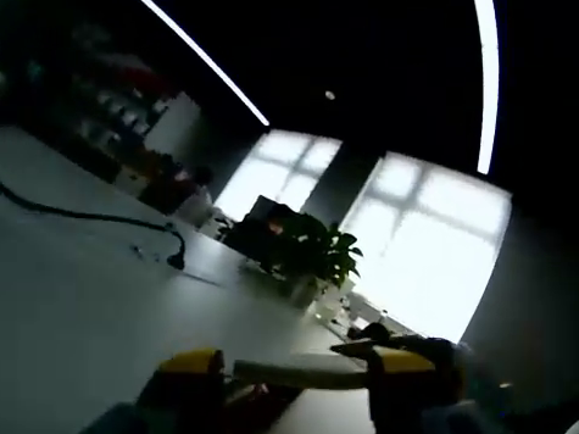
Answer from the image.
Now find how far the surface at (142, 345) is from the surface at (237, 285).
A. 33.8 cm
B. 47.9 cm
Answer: B
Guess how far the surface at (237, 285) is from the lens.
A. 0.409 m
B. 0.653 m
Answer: B
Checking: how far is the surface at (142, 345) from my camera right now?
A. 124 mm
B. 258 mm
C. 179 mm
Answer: C
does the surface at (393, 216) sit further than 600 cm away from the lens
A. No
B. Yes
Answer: A
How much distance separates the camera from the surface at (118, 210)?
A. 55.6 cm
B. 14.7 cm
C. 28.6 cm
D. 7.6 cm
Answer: A
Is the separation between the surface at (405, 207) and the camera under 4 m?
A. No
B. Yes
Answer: B
